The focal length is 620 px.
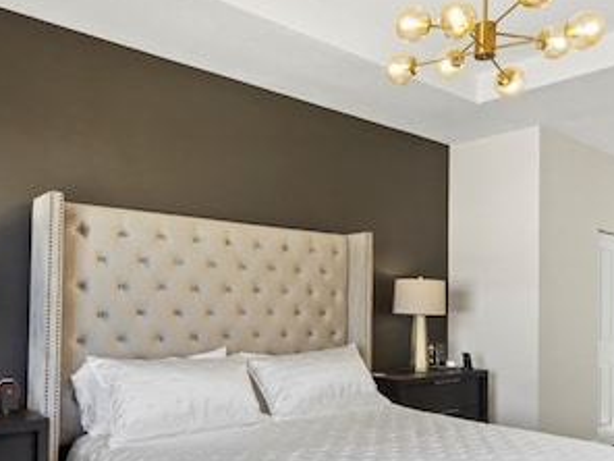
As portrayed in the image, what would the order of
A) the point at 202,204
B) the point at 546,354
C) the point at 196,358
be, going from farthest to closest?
the point at 546,354, the point at 202,204, the point at 196,358

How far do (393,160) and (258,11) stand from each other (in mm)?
1871

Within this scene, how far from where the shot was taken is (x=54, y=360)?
2.55 m

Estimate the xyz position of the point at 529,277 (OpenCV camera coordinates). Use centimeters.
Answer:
(161, 35, 443)

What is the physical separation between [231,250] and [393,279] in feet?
5.02

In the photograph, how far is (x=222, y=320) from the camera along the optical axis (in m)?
3.29

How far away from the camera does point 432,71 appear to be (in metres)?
3.80

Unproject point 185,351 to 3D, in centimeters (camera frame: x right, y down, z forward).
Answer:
(-62, 63, 311)

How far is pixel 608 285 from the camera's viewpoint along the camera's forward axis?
546cm

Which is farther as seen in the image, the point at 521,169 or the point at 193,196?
the point at 521,169

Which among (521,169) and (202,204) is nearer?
(202,204)

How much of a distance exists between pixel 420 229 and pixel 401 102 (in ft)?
3.47

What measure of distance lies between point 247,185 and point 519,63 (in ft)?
6.02

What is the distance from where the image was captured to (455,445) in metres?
2.40

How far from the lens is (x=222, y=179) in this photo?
3593 mm

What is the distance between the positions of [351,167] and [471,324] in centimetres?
159

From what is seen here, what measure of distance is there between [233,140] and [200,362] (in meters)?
1.40

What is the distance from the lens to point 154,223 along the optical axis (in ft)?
10.1

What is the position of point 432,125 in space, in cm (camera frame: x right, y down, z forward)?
(91, -74, 458)

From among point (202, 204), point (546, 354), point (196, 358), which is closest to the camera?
point (196, 358)

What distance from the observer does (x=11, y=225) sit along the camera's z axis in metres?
2.82

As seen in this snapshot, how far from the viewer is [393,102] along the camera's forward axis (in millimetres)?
4112

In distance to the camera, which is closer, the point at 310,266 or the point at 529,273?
the point at 310,266
